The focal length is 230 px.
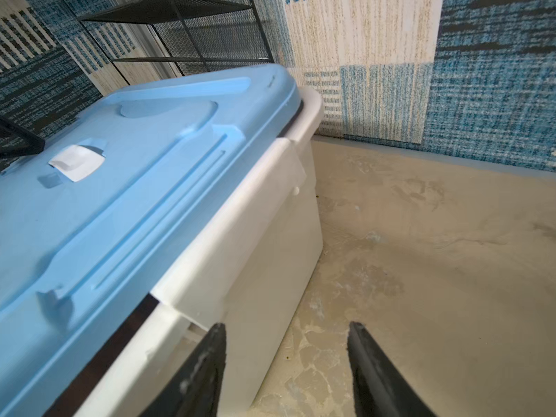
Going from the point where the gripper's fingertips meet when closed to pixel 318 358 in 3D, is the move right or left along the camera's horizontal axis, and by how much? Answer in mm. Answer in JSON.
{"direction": "right", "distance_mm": 35}

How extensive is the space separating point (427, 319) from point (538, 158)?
250 millimetres

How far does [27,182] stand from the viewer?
220 millimetres

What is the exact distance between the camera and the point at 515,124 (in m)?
0.27

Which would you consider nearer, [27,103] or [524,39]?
[524,39]

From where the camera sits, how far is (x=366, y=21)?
29.6 cm

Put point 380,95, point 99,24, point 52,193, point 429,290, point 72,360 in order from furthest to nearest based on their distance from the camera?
point 99,24 > point 380,95 > point 429,290 > point 52,193 > point 72,360

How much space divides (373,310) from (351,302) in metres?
0.02

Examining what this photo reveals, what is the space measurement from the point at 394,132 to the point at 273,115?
30.4 cm

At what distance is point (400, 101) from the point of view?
1.096ft

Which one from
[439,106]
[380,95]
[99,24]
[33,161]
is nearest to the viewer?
[33,161]

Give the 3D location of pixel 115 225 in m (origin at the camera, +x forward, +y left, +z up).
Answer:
(0.130, 0.087, -0.008)

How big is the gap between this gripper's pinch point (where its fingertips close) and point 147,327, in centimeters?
6.2

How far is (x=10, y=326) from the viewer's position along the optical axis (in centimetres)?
9.6

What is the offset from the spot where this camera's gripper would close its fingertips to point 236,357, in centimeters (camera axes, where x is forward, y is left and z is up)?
(7.2, 3.2, -4.8)

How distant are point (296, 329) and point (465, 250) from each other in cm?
18.8

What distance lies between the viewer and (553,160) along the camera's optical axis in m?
0.27

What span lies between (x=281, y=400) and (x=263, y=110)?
0.738 ft

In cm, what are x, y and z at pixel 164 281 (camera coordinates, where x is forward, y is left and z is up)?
(10.1, 4.7, -2.9)

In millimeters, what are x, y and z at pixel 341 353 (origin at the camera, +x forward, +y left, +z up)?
(215, -59, -125)

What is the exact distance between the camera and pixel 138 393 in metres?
0.10

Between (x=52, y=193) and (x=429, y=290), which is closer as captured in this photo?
(x=52, y=193)

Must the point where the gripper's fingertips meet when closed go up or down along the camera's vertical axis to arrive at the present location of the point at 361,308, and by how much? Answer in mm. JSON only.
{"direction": "down", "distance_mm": 44}

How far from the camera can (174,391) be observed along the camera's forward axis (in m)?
0.06

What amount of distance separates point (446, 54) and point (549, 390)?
1.017 feet

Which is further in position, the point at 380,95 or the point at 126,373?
the point at 380,95

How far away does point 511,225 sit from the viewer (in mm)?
232
